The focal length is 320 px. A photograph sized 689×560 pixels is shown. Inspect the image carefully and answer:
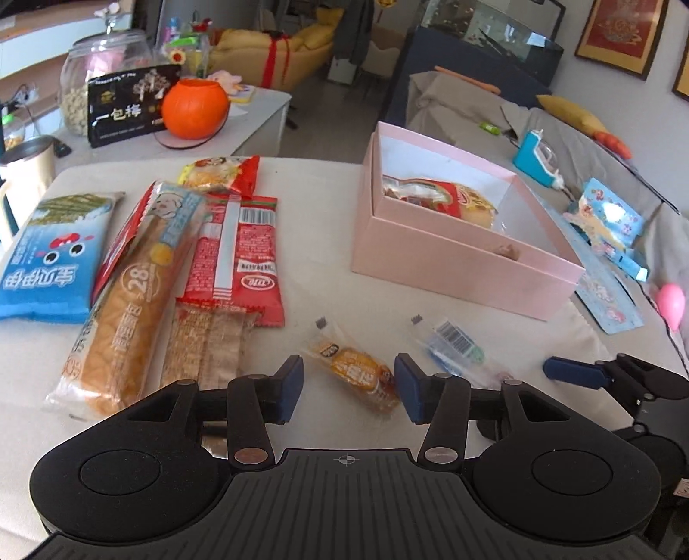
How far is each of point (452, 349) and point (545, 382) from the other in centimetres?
8.9

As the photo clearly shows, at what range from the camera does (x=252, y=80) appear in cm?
153.5

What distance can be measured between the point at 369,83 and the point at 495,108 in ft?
7.259

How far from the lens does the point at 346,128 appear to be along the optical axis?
2.188 metres

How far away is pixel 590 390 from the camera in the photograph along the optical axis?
0.700ft

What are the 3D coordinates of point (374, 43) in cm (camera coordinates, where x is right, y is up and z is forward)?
(27.7, 227.6, 241.2)

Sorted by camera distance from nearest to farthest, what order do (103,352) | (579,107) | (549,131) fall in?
1. (103,352)
2. (579,107)
3. (549,131)

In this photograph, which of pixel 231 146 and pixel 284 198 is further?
pixel 231 146

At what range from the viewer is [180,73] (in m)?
0.567

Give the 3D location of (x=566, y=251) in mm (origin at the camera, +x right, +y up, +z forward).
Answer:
(211, 32, 255)

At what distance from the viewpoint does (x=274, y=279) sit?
20.6 cm

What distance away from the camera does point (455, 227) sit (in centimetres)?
21.2

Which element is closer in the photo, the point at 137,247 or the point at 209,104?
the point at 137,247

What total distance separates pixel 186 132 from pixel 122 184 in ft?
1.332

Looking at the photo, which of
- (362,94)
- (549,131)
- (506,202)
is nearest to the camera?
(506,202)

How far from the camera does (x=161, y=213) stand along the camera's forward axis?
185 mm

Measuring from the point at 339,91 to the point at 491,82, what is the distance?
216.9 cm

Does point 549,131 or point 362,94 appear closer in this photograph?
point 549,131

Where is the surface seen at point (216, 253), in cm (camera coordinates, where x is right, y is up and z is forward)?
(-8.8, 2.2, 20.8)

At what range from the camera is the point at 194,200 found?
212mm

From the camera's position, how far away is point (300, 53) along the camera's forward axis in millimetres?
1484

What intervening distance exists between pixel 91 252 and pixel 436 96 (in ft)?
5.842

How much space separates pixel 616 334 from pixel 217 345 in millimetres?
642
